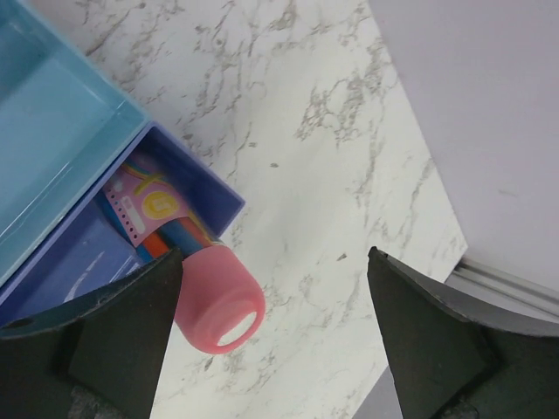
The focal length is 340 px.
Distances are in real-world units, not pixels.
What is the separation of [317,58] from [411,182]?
0.664 feet

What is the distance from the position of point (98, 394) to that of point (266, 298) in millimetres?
260

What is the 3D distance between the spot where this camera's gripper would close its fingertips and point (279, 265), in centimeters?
18.7

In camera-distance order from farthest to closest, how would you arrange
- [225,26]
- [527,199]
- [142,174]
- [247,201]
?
1. [527,199]
2. [247,201]
3. [225,26]
4. [142,174]

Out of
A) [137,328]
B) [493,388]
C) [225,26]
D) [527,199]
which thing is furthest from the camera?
[527,199]

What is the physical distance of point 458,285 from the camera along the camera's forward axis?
58.2 centimetres

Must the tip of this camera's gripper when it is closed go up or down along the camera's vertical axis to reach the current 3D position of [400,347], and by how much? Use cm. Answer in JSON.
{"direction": "down", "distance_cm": 2.3}

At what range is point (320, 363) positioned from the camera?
408 mm

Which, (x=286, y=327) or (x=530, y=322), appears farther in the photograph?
(x=286, y=327)

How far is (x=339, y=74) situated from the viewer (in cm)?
31.5

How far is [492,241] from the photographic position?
488 millimetres

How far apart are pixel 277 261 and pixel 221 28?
0.204 m

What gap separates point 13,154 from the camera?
0.645 feet

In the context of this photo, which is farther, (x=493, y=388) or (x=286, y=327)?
(x=286, y=327)

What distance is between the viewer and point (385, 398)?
0.541 meters

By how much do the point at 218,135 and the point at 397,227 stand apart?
0.866ft

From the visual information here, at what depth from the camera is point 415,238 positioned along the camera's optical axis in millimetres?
452

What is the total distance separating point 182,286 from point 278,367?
258mm

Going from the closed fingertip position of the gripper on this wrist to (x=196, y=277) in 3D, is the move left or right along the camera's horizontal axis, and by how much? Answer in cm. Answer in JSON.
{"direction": "left", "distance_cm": 3.4}

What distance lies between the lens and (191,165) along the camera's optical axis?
0.200 metres

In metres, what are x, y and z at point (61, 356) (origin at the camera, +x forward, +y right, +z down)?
(0.067, -0.043, 0.029)

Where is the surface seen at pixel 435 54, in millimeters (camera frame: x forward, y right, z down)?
(310, 144, -143)

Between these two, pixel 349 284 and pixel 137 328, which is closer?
pixel 137 328

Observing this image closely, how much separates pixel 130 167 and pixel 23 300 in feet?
0.385

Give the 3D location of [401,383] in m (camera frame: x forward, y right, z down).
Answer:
(0.109, 0.040, 0.056)

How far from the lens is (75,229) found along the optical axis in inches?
8.83

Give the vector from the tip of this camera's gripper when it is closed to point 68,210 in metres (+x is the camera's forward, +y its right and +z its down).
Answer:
(0.004, -0.093, -0.020)
